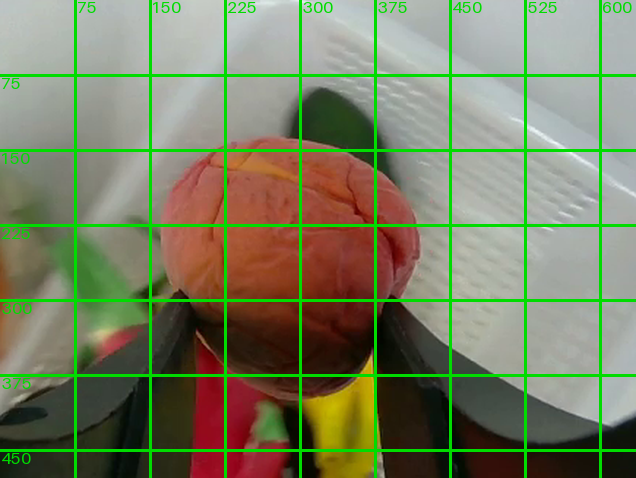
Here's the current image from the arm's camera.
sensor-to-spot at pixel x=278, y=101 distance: 35.1 centimeters
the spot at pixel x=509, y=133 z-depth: 28.4 centimeters
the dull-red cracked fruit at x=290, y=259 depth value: 12.2 centimeters
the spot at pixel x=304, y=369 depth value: 12.9 centimeters
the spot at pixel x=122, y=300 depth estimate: 27.5 centimeters
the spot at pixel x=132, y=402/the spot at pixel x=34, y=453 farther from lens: The spot at pixel x=132, y=402
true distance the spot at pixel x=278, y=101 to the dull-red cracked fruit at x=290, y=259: 24.7 centimeters
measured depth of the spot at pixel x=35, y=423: 6.6 centimeters
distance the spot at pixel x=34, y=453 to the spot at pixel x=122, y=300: 23.8 centimeters
